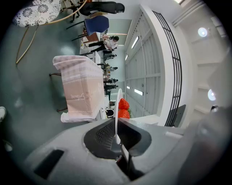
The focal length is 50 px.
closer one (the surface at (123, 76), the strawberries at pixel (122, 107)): the strawberries at pixel (122, 107)
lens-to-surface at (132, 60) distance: 4.23 metres
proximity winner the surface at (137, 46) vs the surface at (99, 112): the surface at (99, 112)
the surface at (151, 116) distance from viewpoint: 1.70 metres
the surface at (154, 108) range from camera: 2.17 metres
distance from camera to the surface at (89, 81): 0.49 metres
